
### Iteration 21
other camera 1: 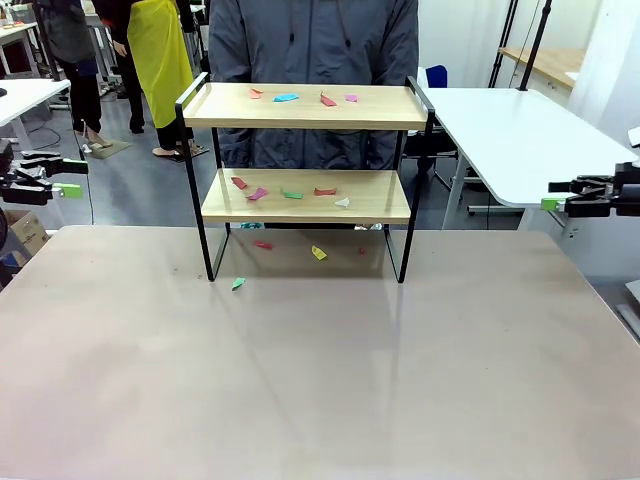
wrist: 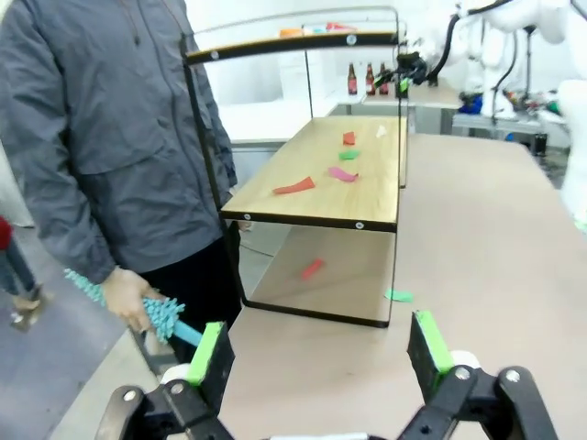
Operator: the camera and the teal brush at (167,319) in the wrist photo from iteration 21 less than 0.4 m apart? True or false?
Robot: False.

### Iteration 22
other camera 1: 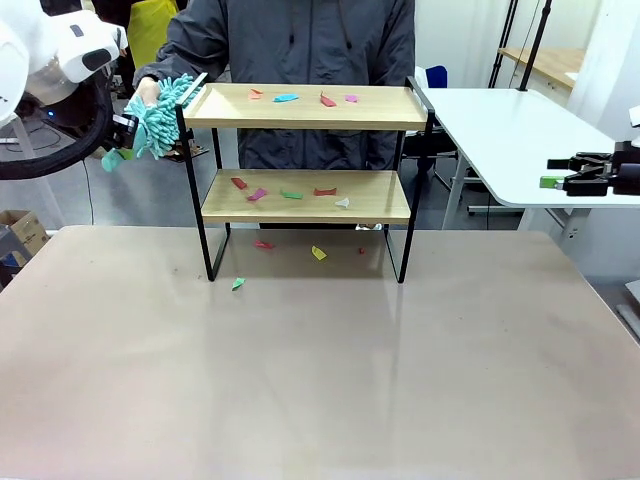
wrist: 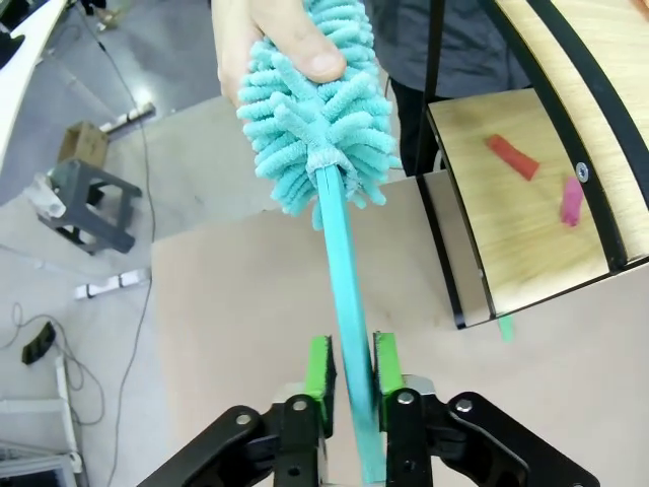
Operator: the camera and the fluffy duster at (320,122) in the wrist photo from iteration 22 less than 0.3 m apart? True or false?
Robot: True.
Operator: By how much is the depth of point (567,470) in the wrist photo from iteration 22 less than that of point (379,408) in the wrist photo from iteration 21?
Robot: 0.250 m.
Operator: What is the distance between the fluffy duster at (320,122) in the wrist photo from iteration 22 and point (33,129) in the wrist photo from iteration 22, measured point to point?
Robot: ~3.040 m.
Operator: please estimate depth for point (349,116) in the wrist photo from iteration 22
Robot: ~0.149 m.
